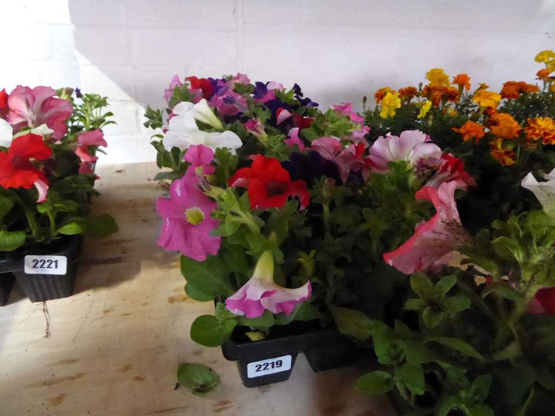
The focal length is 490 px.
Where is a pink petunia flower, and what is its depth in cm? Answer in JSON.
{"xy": [431, 233], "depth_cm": 39.1}
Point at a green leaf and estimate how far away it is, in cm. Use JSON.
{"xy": [458, 346], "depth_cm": 36.8}
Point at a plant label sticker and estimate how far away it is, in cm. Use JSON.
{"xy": [268, 367], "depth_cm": 50.0}
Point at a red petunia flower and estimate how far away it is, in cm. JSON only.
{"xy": [269, 184], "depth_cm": 42.2}
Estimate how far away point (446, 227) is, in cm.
38.7
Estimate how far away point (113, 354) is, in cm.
55.4
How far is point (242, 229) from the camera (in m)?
0.434
